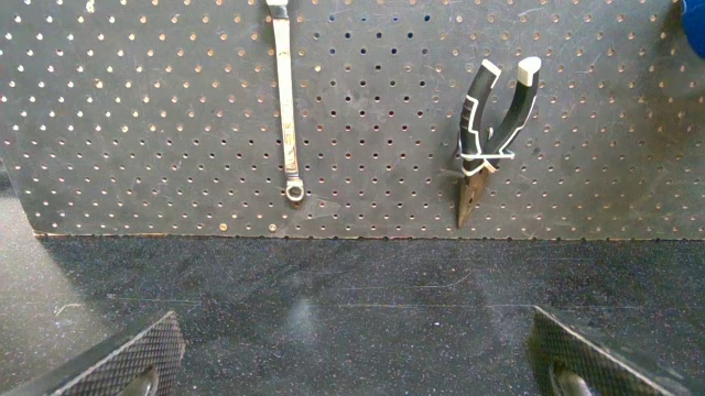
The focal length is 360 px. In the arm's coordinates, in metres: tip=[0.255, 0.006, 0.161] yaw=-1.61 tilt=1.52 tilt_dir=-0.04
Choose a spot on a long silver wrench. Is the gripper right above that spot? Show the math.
Long silver wrench: at (282, 33)
Spot straight below the gripper: below the image
Offset right in the image ~ -0.067 m
Offset up in the image ~ 0.249 m
Image right, in the arm's axes = (cos(yaw), sin(yaw)) = (cos(-1.61), sin(-1.61)) = (-0.039, -0.999)
Image up, in the arm's axes = (-sin(yaw), cos(yaw)) = (0.999, -0.039)
Move = offset right * image right + offset up * image up = -0.067 * (-0.039, -0.999) + 0.249 * (0.999, -0.039) = (0.251, 0.057) m
Goal = tip + move = (0.255, 0.006) + (0.251, 0.057) = (0.506, 0.063) m
Distance to move = sqrt(0.251**2 + 0.057**2) = 0.257 m
Lined up (within 0.02 m)? 0.257 >= 0.02, so no
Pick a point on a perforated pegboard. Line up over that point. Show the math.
Perforated pegboard: at (140, 132)
Spot straight below the gripper: below the image
Offset right in the image ~ -0.209 m
Offset up in the image ~ 0.245 m
Image right, in the arm's axes = (cos(yaw), sin(yaw)) = (cos(-1.61), sin(-1.61)) = (-0.039, -0.999)
Image up, in the arm's axes = (-sin(yaw), cos(yaw)) = (0.999, -0.039)
Move = offset right * image right + offset up * image up = -0.209 * (-0.039, -0.999) + 0.245 * (0.999, -0.039) = (0.253, 0.199) m
Goal = tip + move = (0.255, 0.006) + (0.253, 0.199) = (0.508, 0.205) m
Distance to move = sqrt(0.253**2 + 0.199**2) = 0.322 m
Lined up already (within 0.02 m)? 0.322 >= 0.02, so no
